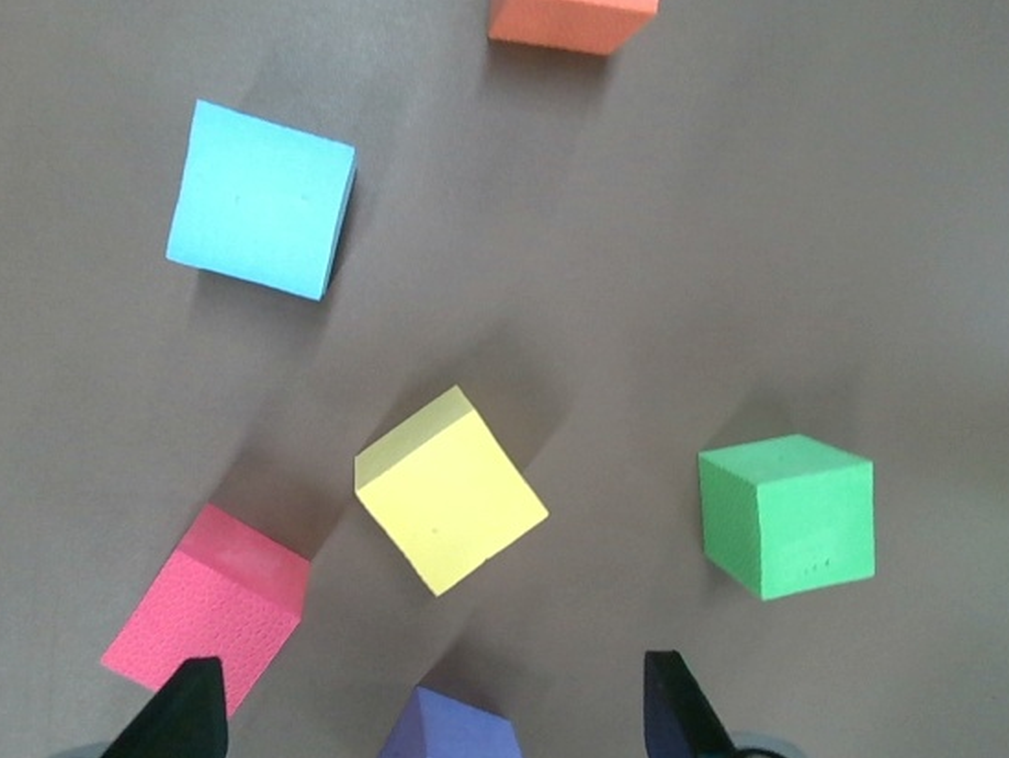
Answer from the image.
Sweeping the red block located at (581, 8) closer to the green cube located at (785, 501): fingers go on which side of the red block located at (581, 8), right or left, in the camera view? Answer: left
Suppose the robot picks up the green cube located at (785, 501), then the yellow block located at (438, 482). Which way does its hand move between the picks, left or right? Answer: left
